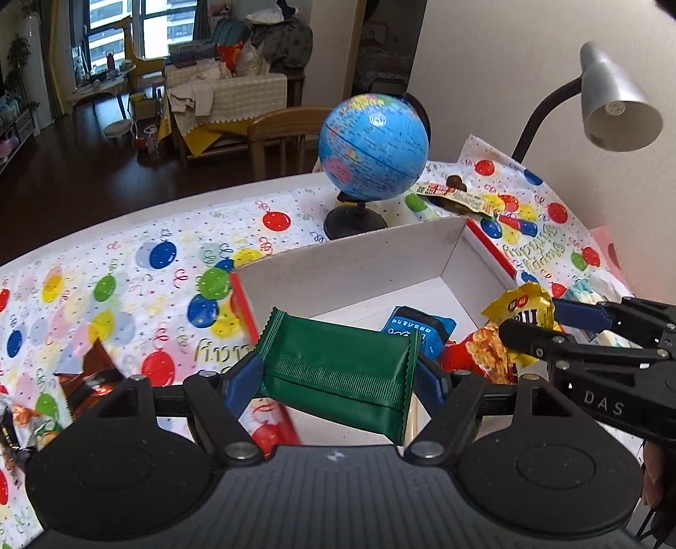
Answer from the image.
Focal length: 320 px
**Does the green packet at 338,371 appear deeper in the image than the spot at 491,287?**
No.

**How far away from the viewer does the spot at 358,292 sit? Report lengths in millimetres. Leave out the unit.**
372

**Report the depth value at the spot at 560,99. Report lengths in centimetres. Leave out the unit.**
38.6

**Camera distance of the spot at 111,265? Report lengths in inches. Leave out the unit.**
14.8

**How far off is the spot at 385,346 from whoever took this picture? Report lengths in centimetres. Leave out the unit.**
13.7

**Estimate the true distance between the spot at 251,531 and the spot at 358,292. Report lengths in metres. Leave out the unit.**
0.338

